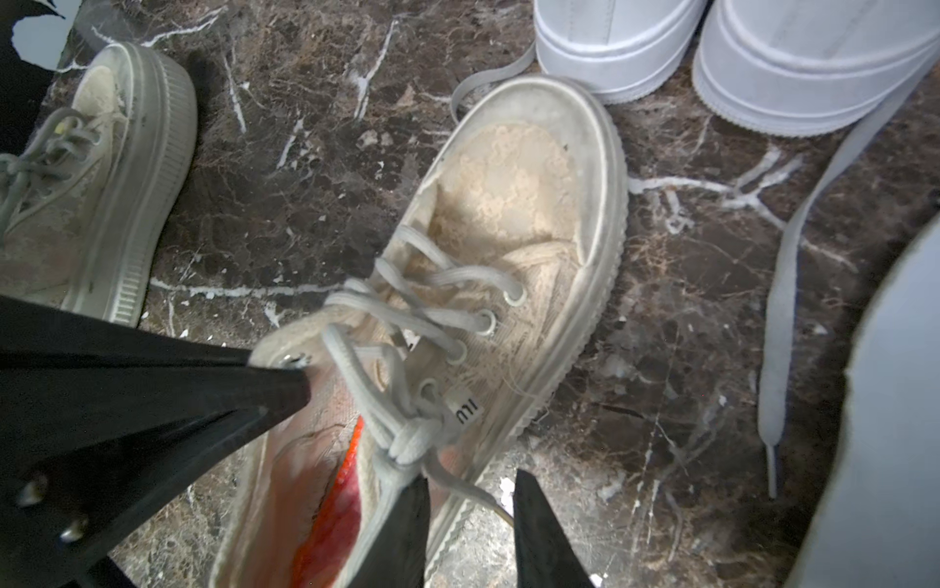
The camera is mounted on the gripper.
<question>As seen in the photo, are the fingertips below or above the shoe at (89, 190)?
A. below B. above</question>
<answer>A</answer>
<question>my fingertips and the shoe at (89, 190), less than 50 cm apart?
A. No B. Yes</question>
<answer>B</answer>
